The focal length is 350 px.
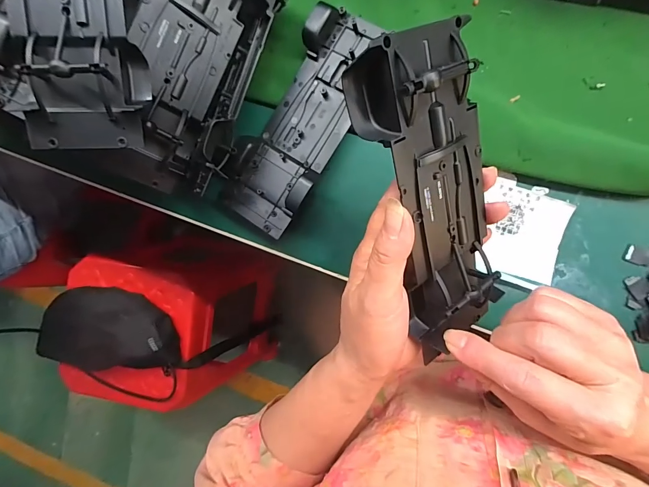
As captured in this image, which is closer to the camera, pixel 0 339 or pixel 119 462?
pixel 119 462

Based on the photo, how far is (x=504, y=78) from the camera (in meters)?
0.28

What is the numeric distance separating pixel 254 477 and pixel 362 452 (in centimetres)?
9.1

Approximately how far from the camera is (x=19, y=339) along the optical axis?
136.1 centimetres

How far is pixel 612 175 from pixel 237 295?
0.84 m

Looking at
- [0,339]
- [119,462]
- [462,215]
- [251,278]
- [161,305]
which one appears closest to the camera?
[462,215]

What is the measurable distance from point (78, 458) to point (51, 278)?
640 millimetres

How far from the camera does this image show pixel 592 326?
7.25 inches

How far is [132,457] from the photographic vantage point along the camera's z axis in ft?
3.89

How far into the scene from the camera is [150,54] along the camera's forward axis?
25.6cm

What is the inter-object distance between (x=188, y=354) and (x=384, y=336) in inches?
22.11

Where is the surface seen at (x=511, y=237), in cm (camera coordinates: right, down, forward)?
(15.7, -0.5, 29.1)

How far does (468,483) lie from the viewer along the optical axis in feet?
0.72

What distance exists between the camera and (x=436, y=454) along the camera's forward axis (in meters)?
0.24

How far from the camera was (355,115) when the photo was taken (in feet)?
0.57

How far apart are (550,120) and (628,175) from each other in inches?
2.69

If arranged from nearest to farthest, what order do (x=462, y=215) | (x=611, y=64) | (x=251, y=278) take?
(x=462, y=215) < (x=611, y=64) < (x=251, y=278)

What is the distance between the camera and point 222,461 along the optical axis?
288 millimetres

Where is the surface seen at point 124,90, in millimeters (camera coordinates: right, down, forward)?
(-135, -103, 234)

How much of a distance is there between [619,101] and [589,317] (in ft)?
0.65

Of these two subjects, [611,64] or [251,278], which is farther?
[251,278]

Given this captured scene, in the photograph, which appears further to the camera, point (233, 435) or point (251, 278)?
point (251, 278)

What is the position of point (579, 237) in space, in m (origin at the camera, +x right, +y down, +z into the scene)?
(0.208, -0.005, 0.282)
